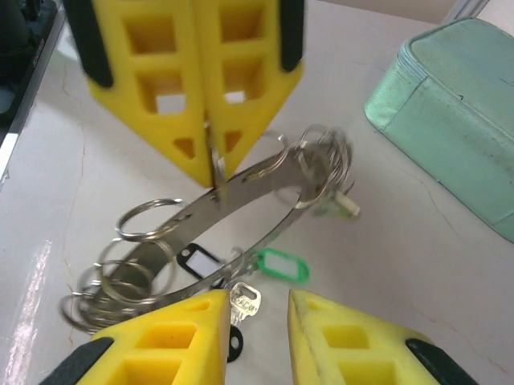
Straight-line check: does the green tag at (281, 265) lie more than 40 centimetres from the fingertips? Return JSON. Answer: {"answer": false}
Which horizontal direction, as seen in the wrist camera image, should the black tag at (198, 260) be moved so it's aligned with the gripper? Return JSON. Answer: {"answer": "right"}
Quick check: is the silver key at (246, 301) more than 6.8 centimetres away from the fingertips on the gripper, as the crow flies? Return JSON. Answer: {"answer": true}
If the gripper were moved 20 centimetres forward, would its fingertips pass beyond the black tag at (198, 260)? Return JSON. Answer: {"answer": true}
